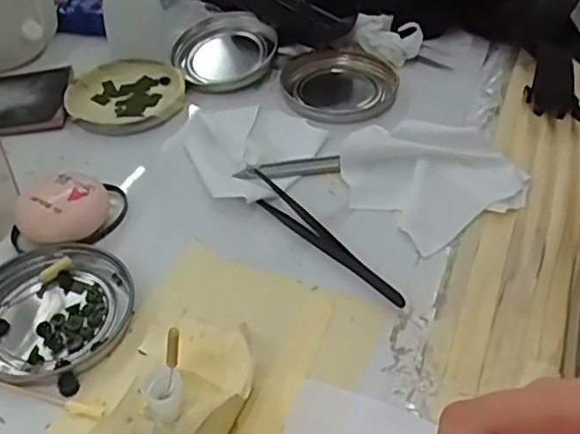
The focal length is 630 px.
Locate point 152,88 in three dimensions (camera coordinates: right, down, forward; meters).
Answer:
(-0.097, -0.091, 0.445)

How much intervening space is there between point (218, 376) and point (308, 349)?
0.057 meters

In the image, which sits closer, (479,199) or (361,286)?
(361,286)

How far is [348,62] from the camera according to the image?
45.5cm

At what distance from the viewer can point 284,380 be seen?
0.275 metres

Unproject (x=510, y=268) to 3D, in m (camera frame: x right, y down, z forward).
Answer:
(0.107, 0.025, 0.314)

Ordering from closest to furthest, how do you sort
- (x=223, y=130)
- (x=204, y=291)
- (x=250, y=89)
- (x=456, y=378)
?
1. (x=456, y=378)
2. (x=204, y=291)
3. (x=223, y=130)
4. (x=250, y=89)

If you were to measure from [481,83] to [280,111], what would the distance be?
0.148 meters

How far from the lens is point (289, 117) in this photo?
412mm

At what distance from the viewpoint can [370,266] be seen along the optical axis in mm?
311

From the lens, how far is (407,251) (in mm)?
329

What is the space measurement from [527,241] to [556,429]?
0.535ft

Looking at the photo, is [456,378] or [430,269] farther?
[430,269]

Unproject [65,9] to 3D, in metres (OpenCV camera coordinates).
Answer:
(-0.179, -0.166, 0.499)

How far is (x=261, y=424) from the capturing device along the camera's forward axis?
261 mm

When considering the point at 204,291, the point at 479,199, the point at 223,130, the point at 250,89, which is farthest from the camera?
the point at 250,89

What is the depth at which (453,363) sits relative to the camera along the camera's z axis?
0.281m

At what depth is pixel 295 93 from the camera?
0.431 meters

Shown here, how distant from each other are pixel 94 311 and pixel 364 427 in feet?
0.454

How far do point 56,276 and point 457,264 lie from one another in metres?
0.202

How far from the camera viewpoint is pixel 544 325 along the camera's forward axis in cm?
29.7

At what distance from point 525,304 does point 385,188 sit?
3.78 inches

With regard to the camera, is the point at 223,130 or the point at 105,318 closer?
the point at 105,318
